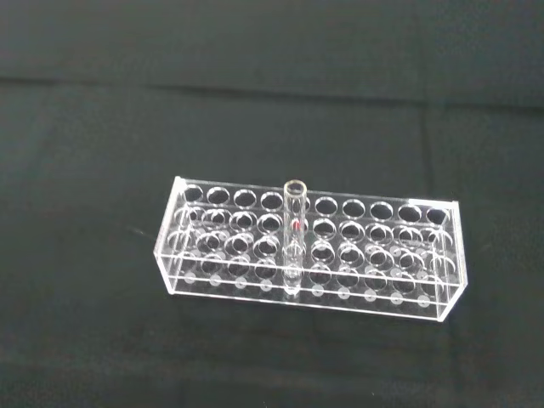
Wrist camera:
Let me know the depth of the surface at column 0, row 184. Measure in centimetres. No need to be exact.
about 55 centimetres
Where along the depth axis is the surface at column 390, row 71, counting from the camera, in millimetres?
about 665 millimetres
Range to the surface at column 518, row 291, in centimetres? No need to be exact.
about 48 centimetres
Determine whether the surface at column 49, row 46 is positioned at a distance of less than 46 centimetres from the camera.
no
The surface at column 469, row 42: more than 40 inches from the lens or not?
no
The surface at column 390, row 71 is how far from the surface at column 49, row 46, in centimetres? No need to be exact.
about 45 centimetres
